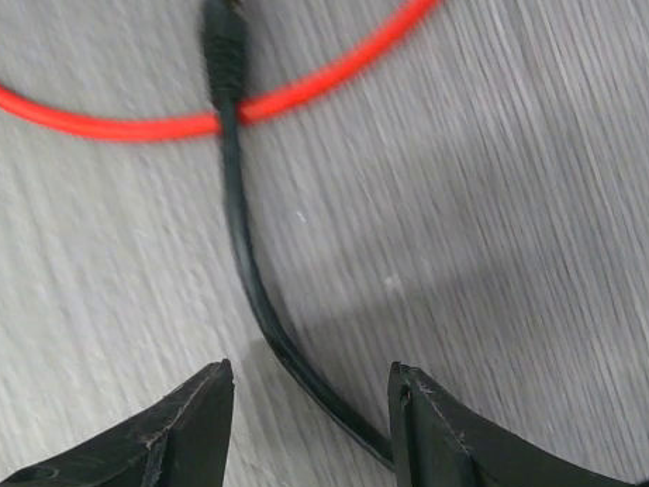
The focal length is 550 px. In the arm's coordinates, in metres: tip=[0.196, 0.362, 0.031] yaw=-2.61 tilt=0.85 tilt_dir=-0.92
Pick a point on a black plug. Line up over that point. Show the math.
Black plug: at (224, 30)
Where the gripper would land: (317, 375)
Offset right in the image ≈ -0.025 m
Offset up in the image ≈ 0.095 m
Image right, in the arm's axes = (cos(yaw), sin(yaw)) = (cos(-2.61), sin(-2.61)) = (-0.862, -0.507)
Image up, in the arm's axes = (-sin(yaw), cos(yaw)) = (0.507, -0.862)
Move = offset right × image right + offset up × image up = -0.025 × (-0.862, -0.507) + 0.095 × (0.507, -0.862) = (0.070, -0.069) m
Goal = tip + move = (0.196, 0.362) + (0.070, -0.069) = (0.266, 0.293) m
Length of the move = √(0.070² + (-0.069)²) = 0.098 m
Lined up to begin with (within 0.02 m)? 0.098 ≥ 0.02, so no
